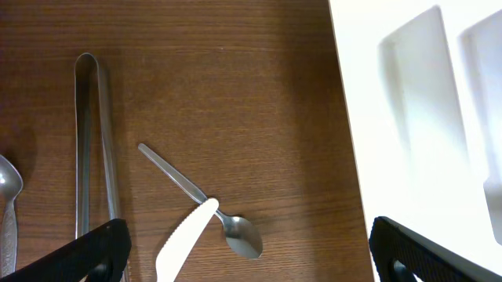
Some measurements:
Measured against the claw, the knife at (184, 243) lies left.
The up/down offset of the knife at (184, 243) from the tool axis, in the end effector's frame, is 10 cm down.
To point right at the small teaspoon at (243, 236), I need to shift 1 cm left and 10 cm down.
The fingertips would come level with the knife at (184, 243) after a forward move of 9 cm.
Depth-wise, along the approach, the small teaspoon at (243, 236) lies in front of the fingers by 9 cm.
